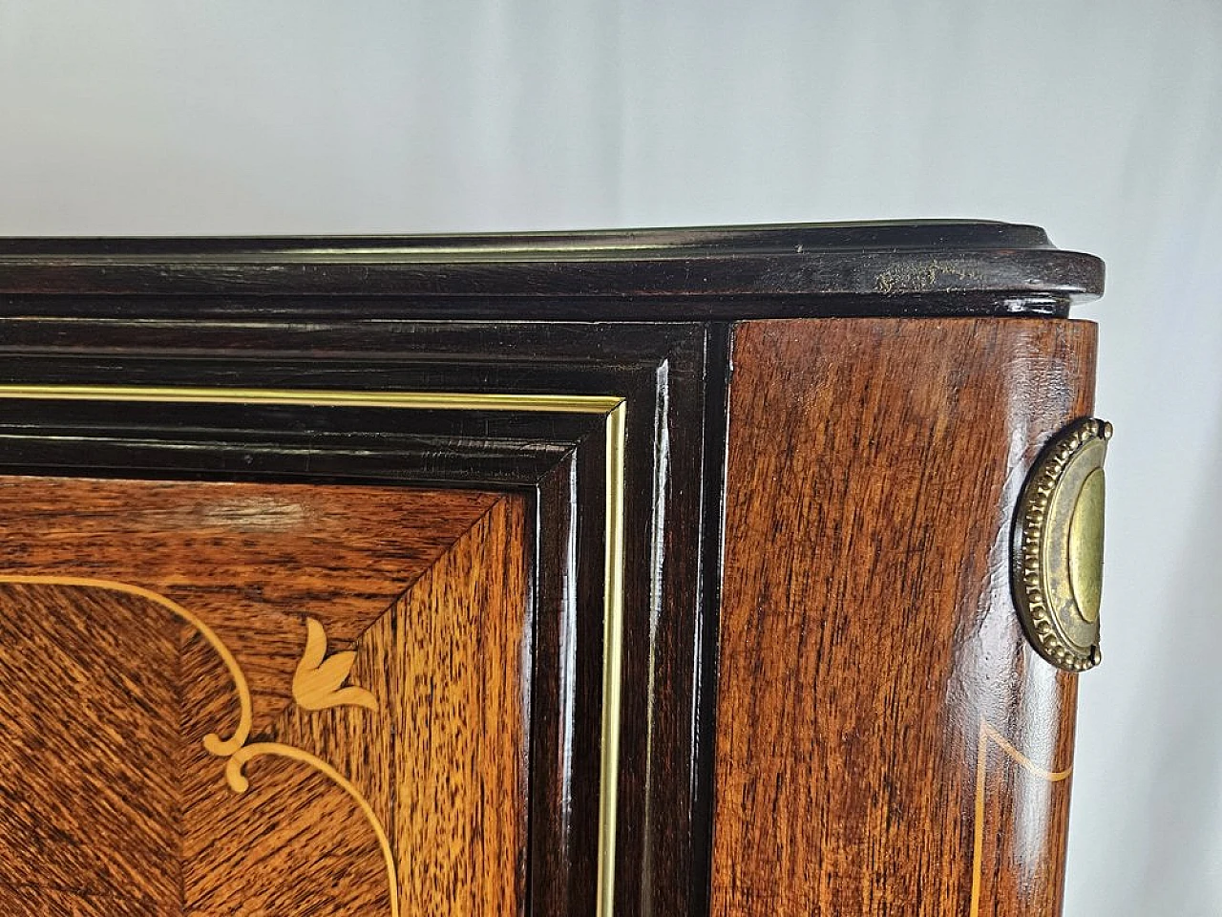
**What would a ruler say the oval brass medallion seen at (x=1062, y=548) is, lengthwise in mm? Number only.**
72

